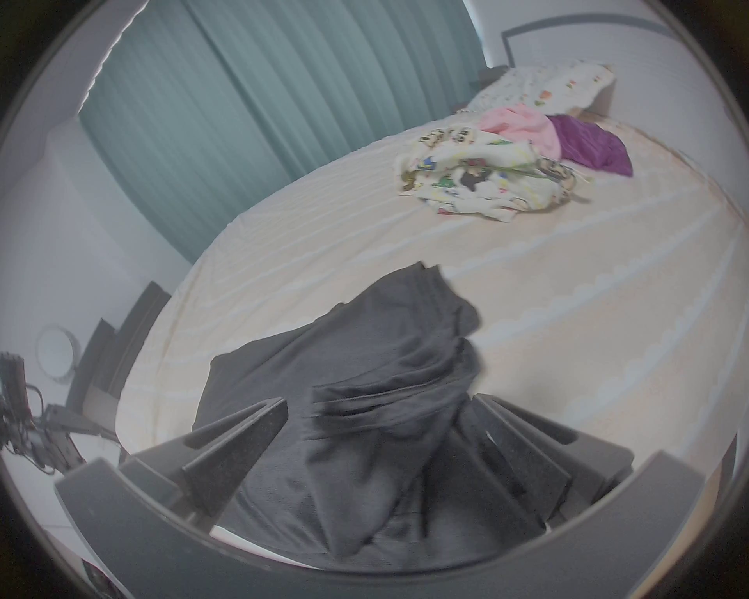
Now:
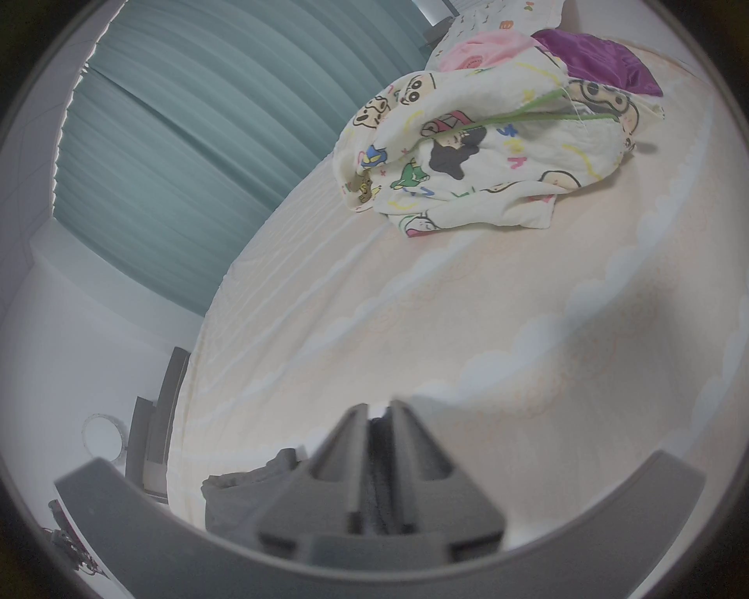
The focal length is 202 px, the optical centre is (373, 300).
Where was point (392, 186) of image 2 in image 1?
[433, 185]
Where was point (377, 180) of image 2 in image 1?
[420, 179]
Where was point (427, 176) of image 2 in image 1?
[455, 185]
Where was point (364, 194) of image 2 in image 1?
[408, 185]
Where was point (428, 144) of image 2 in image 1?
[462, 169]
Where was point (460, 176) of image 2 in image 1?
[473, 190]
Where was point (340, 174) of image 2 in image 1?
[399, 167]
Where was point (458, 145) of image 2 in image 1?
[477, 175]
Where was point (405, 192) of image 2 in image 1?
[442, 190]
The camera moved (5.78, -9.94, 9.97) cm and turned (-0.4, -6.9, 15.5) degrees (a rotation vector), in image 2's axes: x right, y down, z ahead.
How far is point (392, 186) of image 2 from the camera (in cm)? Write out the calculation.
Match in image 1: (433, 185)
Lens distortion: too large to triangulate
Depth by eye ≈ 17.6 cm
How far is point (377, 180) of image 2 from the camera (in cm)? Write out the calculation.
Match in image 1: (420, 179)
Lens distortion: too large to triangulate
Depth by eye ≈ 20.8 cm
